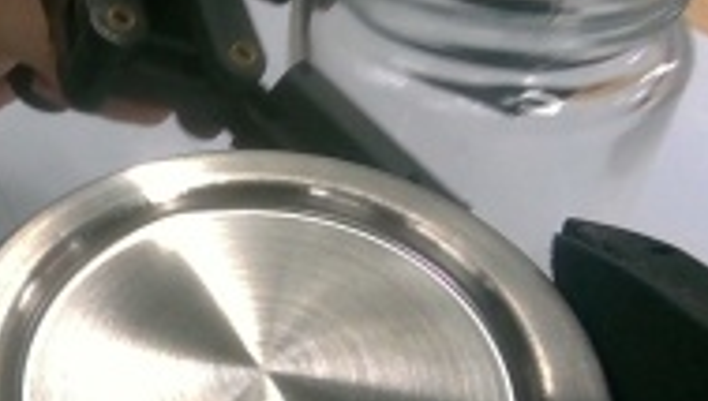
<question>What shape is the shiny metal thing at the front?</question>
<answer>Round, like a disc.</answer>
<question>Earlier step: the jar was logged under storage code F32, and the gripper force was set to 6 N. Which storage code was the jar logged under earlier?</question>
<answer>F32</answer>
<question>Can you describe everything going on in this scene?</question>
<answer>A round, brushed metal lid fills the lower part of the view, with black gripper parts around it. Behind it, a clear glass jar stands on a pale surface. Part of a hand shows at the upper left, next to a dark mechanism with brass-coloured fittings.</answer>
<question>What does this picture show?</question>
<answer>It shows a shiny metal lid close to the camera among black gripper parts, with a clear glass jar behind it on a pale surface.</answer>
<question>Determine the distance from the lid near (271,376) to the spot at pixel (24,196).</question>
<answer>300 millimetres</answer>
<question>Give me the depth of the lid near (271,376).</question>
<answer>79 millimetres</answer>
